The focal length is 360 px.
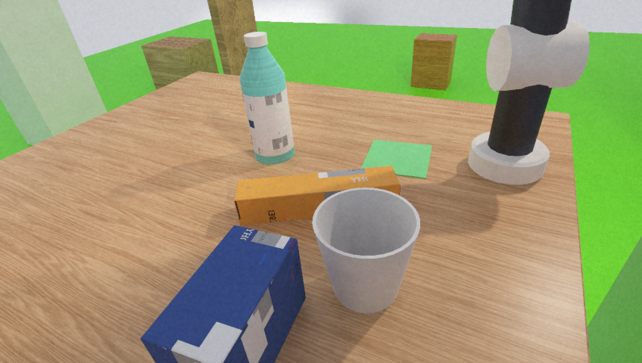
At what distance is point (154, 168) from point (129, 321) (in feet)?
0.95

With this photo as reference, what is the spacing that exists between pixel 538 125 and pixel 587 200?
1.47 m

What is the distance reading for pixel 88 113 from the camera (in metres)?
2.38

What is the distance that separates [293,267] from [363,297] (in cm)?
6.6

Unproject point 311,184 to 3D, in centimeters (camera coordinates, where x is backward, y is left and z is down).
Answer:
(-43.8, 1.2, 0.3)

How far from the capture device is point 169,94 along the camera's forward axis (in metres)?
0.85

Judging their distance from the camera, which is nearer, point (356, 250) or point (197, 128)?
point (356, 250)

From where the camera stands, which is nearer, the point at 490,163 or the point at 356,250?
the point at 356,250

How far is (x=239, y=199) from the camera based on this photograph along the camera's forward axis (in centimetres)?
42.3

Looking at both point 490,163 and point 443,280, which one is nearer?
point 443,280

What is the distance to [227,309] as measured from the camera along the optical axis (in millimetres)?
250

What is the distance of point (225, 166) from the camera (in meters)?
0.56

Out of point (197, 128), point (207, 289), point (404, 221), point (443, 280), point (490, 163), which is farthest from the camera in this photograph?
point (197, 128)

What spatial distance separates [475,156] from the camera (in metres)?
0.49

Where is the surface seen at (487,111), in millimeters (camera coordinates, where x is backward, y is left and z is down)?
(-657, -306, -128)

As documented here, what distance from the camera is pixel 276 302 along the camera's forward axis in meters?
0.28

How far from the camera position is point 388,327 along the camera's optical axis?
12.53 inches

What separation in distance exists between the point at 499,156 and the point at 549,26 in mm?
158

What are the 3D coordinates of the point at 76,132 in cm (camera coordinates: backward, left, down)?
(-70.9, 48.4, -9.6)

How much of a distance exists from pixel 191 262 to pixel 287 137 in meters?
0.23

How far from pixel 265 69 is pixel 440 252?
1.051 ft

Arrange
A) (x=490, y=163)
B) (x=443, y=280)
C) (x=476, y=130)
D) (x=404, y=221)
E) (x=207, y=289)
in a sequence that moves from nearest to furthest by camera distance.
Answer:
(x=207, y=289), (x=404, y=221), (x=443, y=280), (x=490, y=163), (x=476, y=130)

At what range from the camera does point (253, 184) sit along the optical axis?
0.45m
